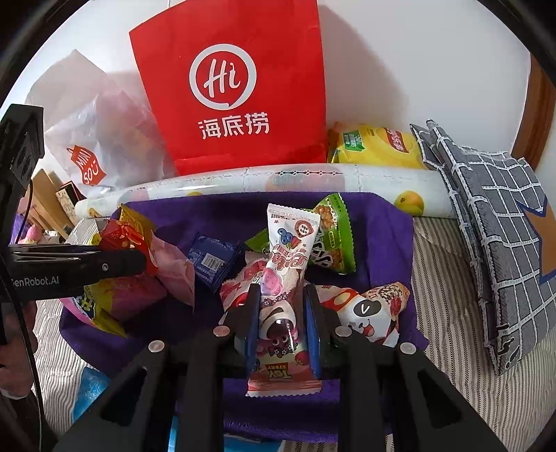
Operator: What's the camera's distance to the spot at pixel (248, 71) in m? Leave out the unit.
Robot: 0.175
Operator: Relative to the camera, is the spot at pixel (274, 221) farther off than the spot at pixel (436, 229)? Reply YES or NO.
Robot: NO
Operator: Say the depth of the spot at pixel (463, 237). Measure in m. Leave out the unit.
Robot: 0.169
